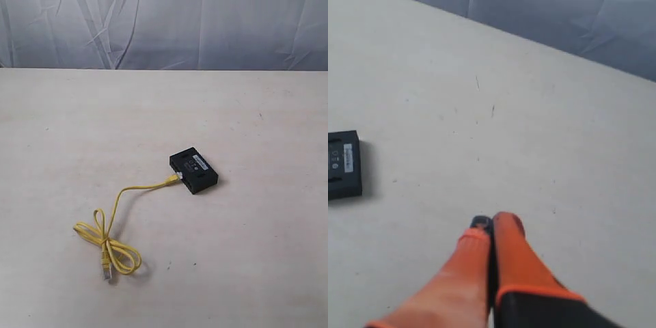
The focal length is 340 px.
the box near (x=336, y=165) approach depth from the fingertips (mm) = 277
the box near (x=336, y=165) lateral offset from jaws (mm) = 187 to the left
